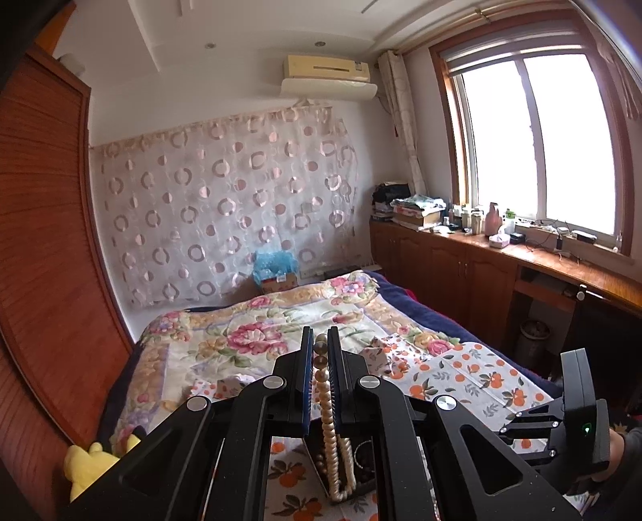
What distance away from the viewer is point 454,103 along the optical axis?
1450mm

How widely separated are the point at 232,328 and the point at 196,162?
52.72 inches

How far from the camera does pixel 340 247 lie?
7.416 feet

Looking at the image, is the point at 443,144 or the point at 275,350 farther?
the point at 443,144

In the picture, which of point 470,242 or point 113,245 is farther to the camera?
point 113,245

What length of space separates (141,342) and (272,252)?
131.7 centimetres

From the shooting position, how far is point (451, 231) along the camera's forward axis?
159.4cm

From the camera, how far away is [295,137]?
184.5cm

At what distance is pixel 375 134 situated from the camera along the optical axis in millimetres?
2074

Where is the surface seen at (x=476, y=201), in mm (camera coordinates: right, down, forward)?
(1306, -598, 1715)

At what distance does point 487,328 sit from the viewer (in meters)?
1.27

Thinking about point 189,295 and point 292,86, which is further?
point 189,295

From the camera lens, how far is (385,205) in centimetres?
210.2

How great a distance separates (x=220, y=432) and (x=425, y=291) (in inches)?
75.79

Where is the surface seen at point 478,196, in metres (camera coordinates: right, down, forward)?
(1.322, -0.636, 1.690)

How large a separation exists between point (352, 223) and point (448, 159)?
1.06 m

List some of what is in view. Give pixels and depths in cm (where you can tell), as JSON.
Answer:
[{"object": "cluttered wooden counter", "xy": [521, 256], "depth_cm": 100.5}, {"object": "long pearl necklace", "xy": [330, 420]}]

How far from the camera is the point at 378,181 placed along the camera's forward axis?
222.3 cm
